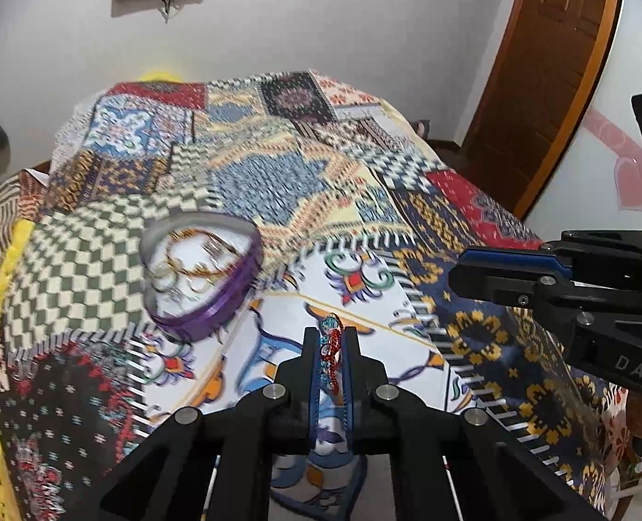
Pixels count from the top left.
Not the pixel distance, the real one: how far is pixel (188,323) from pixel (306,399)?
(A) 70 mm (B) 40 mm (C) 121 mm (D) 23 mm
(C) 121 mm

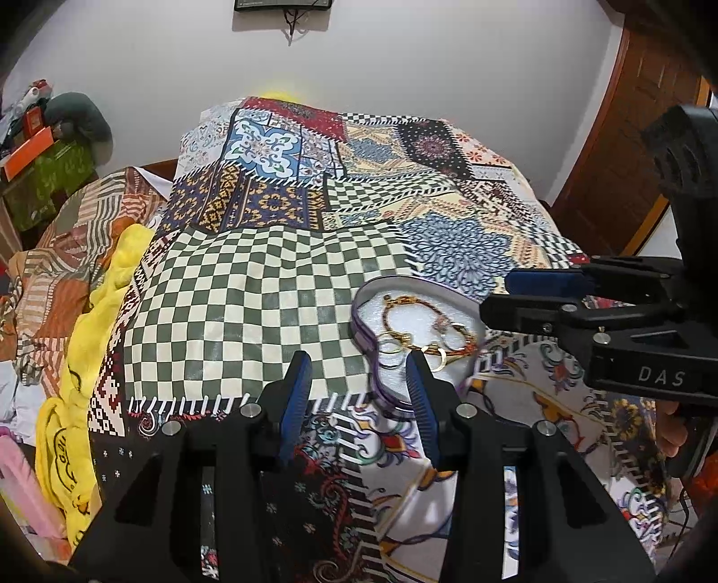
Not the pixel distance, the real one: how far is pixel (306,102) from pixel (313,431)?
(A) 366 mm (B) 699 mm (C) 1338 mm
(C) 1338 mm

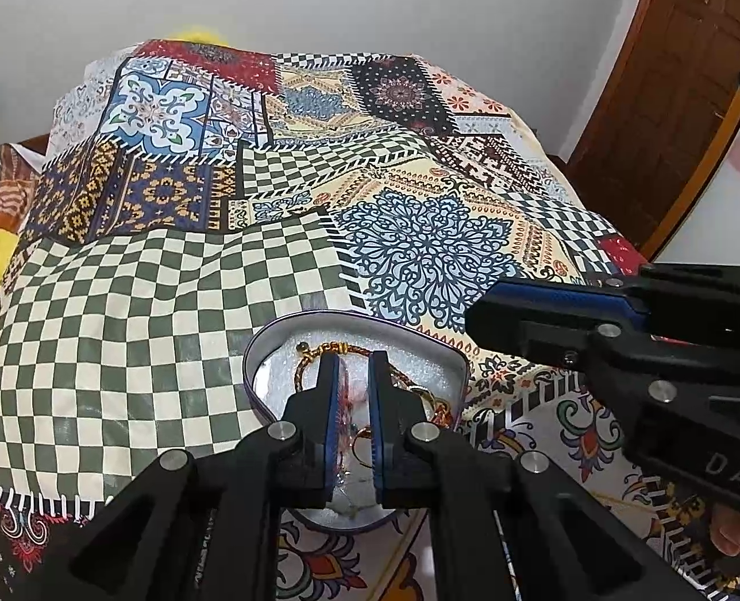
Not the pixel distance, the real one: how far is pixel (84,410) from pixel (408,287)?
(A) 197 mm (B) 51 mm (C) 387 mm (D) 101 mm
(A) 197 mm

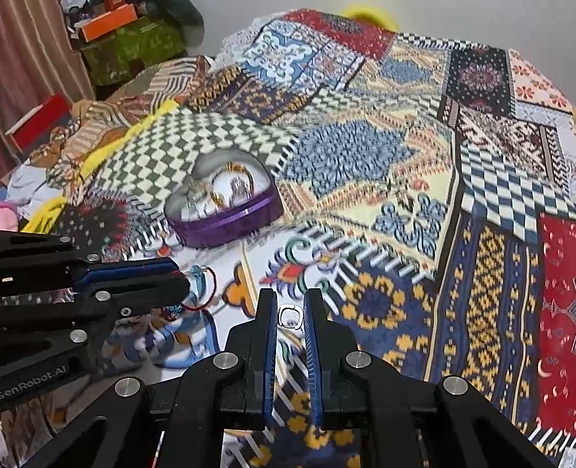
Not the pixel distance, the real one: how far is pixel (68,55) from pixel (38,207)?
(A) 2812 mm (B) 12893 mm (C) 1314 mm (D) 6022 mm
(C) 1314 mm

